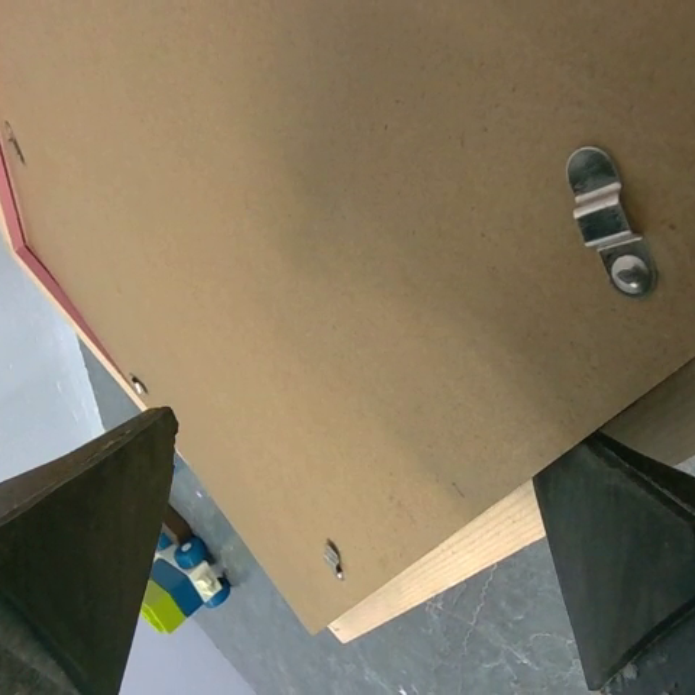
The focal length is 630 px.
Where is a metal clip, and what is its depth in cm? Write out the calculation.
Location: (594, 180)
Endpoints: (577, 149), (636, 296)
Span in pixels = √((636 - 577)² + (296 - 149)²) = 158 px
True span ≈ 2.7 cm
Depth = focal length × true span / span in pixels = 630 × 2.7 / 158 = 10.8 cm
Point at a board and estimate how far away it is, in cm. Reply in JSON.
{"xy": [287, 162], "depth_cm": 16.4}
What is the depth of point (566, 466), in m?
0.124
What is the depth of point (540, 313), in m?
0.125
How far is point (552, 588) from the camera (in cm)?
21.3
